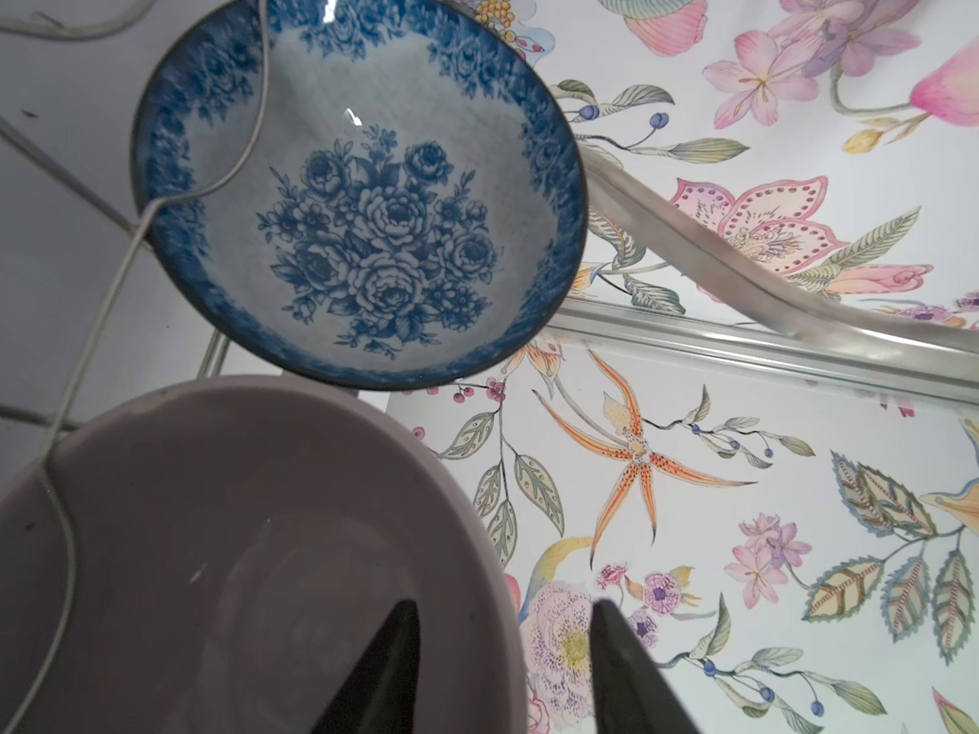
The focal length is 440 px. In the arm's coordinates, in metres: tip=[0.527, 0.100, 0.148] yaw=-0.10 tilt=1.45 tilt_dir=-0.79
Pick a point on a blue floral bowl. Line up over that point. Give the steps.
Blue floral bowl: pixel (381, 255)
Where the gripper would land: (109, 553)
Gap right in the image ≈ 0.104 m
Gap up in the image ≈ -0.025 m (as if seen from straight overhead; perspective puts the point's pixel above the landing spot)
Image right, in the arm's axes = (cos(yaw), sin(yaw)) = (cos(-0.10), sin(-0.10)) = (0.995, -0.100)
Image up, in the arm's axes = (-sin(yaw), cos(yaw)) = (0.100, 0.995)
Move = gap right × image right + gap up × image up = 0.104 × (0.995, -0.100) + (-0.025) × (0.100, 0.995) = (0.101, -0.035) m
New position = tip + move = (0.527, 0.100) + (0.101, -0.035) = (0.628, 0.065) m
Distance to move = √(0.101² + (-0.035)²) = 0.107 m
Lined up before the move (within 0.02 m)? 0.107 ≥ 0.02, so no
